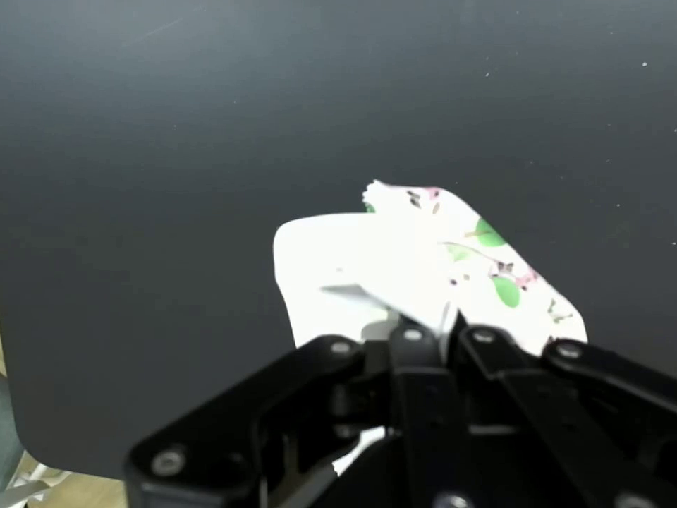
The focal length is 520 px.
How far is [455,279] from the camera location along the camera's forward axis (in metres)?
0.160

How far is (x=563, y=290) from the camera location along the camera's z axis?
481 millimetres

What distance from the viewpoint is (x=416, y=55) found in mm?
463

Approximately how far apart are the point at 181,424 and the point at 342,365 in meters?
0.037

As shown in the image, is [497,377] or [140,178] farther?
[140,178]

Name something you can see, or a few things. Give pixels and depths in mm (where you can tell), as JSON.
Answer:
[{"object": "cloth", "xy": [493, 271]}, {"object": "bench", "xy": [142, 248], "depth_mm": 574}]

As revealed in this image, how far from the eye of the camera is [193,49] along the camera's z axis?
20.00 inches

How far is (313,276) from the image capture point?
0.164 metres

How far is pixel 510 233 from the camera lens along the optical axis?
0.480 meters

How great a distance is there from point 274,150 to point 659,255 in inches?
14.27

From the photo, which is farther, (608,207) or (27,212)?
(27,212)

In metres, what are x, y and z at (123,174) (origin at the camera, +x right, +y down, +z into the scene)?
(-0.234, -0.086, 0.558)

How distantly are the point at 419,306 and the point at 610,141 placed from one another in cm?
37.8

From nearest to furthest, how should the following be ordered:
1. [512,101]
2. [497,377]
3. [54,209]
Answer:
[497,377] < [512,101] < [54,209]

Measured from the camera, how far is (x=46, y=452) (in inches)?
26.97

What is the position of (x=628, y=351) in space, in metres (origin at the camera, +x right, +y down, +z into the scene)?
(0.267, 0.090, 0.482)

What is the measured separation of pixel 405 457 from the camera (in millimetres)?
79

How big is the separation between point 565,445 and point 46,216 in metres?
0.637
